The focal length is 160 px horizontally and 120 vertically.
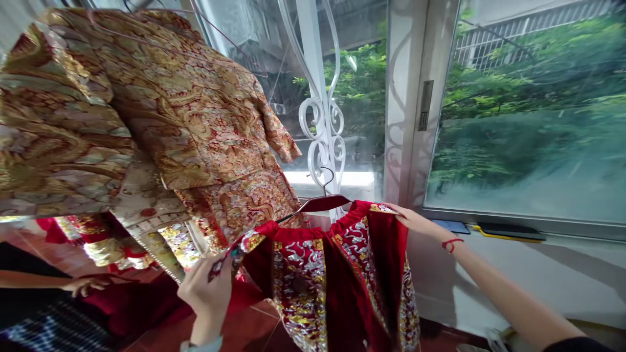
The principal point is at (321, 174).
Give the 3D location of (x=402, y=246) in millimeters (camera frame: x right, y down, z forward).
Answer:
(231, 273, 446)

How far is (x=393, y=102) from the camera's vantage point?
513mm

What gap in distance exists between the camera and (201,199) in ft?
1.400

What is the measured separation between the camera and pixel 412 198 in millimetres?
667

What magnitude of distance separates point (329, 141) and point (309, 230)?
0.272 meters

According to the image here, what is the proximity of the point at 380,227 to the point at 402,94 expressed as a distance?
549 mm

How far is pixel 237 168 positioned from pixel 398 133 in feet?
1.826

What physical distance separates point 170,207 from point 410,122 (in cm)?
79.0

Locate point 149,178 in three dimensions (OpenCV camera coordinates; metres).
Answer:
(-0.417, 0.013, 0.379)

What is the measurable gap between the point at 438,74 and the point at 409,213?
20.33 inches

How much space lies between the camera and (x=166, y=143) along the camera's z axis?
1.147 feet

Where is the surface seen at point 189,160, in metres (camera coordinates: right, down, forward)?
(-0.312, -0.045, 0.371)

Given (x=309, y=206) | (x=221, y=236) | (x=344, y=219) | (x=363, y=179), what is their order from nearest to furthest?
(x=309, y=206)
(x=344, y=219)
(x=221, y=236)
(x=363, y=179)

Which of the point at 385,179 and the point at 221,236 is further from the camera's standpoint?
the point at 385,179

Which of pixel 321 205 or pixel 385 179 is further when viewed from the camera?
pixel 385 179

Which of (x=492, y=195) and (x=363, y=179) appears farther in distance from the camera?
(x=363, y=179)

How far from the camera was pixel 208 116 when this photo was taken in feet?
1.329

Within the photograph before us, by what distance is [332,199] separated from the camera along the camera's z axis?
1.166 ft

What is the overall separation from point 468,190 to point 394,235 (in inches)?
15.74

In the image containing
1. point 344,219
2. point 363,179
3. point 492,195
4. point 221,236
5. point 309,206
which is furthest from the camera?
point 363,179

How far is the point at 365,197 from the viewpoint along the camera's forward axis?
75.4cm

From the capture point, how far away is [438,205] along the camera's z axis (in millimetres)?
658

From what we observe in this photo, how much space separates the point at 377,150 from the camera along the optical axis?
0.632m
